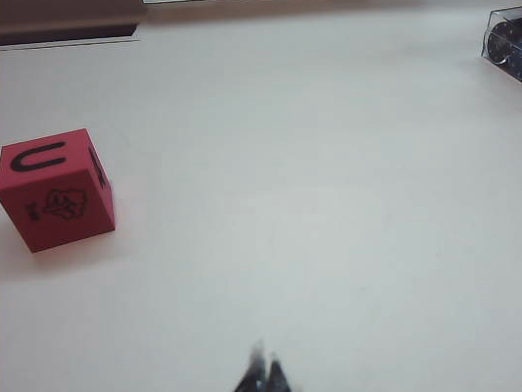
Lining my fingers up with the red block located at (53, 188) takes a sideways move of 14.3cm left.
The red block located at (53, 188) lies ahead of the gripper tips, along the gripper axis, by 16.0cm.
